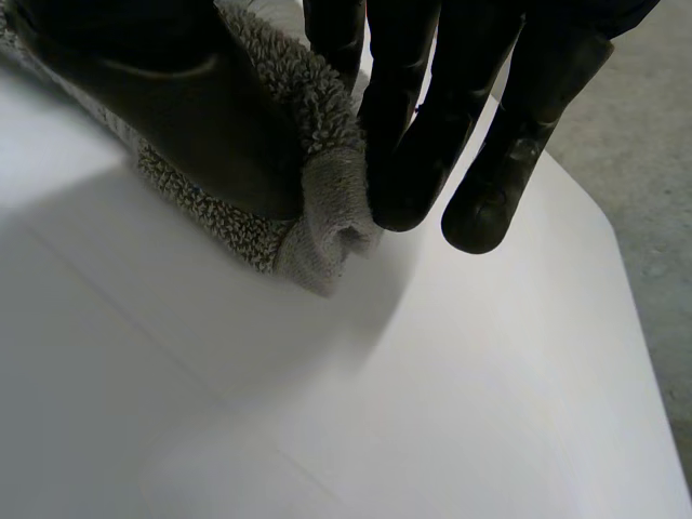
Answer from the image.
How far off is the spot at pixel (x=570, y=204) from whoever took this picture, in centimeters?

47.0

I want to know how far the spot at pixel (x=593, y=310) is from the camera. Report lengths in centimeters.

32.4

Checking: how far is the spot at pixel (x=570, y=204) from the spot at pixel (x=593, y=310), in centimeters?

18.6

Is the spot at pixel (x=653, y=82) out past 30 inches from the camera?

no

